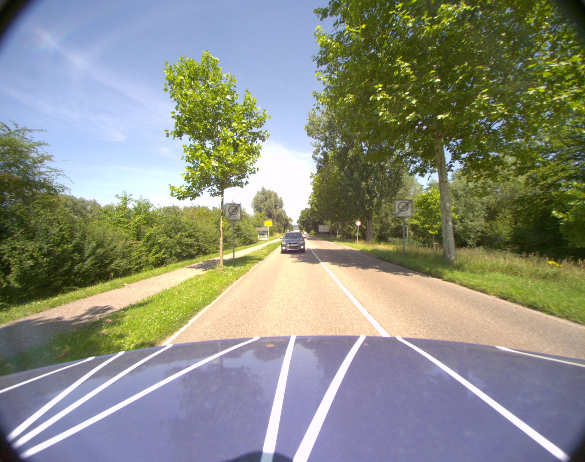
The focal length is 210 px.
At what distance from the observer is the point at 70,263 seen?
728cm

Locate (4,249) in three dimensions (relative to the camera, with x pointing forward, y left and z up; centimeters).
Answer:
(512, 720, -40)

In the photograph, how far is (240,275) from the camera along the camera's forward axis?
7.83m

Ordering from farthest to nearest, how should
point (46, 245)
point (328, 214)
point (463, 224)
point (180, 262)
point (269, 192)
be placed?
point (269, 192)
point (328, 214)
point (463, 224)
point (180, 262)
point (46, 245)

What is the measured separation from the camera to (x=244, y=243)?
2810cm

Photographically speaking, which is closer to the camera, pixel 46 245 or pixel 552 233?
pixel 46 245

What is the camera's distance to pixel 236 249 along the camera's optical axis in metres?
22.2

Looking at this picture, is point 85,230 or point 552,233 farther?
point 552,233

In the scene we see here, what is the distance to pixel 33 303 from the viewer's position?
599 centimetres

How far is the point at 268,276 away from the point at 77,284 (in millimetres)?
6527

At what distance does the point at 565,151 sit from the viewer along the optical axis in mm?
13802

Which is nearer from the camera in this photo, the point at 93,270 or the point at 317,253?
the point at 93,270

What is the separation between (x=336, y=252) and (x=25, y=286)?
14.8 m

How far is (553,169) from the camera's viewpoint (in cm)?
1344

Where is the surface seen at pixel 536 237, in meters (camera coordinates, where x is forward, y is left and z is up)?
(17.15, -20.26, -0.32)

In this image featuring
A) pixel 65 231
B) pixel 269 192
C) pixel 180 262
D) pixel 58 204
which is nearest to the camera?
pixel 65 231

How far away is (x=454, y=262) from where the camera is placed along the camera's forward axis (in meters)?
7.43

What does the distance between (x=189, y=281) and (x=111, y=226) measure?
785 cm

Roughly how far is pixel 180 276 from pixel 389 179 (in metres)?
28.9

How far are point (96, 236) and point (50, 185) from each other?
2414 mm

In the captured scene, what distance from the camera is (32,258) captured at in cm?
568

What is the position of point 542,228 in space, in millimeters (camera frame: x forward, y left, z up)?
(17223, -20827, 410)

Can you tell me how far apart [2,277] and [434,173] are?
1512cm
